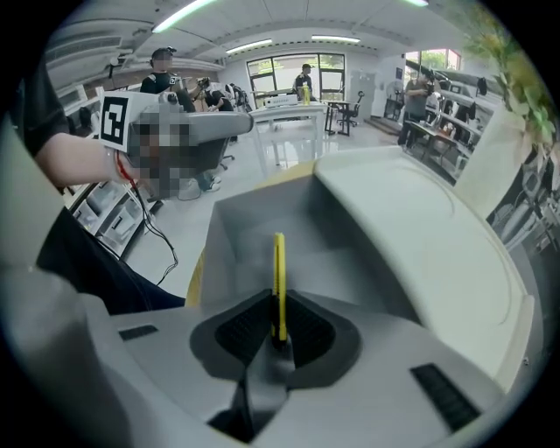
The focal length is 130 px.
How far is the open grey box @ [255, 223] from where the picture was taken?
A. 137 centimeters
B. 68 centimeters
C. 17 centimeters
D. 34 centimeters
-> C
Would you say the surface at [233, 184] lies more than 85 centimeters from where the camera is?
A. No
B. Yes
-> B
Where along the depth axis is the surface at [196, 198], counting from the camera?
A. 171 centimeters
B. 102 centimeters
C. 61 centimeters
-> A
